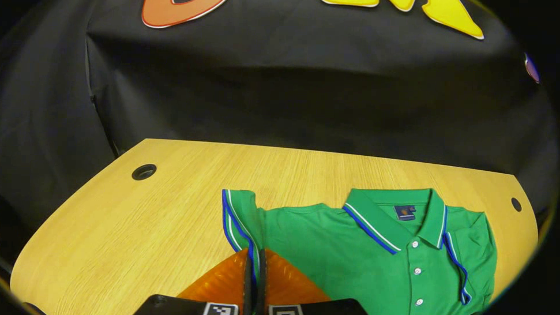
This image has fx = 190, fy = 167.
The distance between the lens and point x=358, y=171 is 0.291 m.
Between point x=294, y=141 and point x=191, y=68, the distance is 0.276 m.
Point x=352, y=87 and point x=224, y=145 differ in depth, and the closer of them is point x=352, y=87.
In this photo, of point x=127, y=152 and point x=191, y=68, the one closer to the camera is point x=191, y=68.
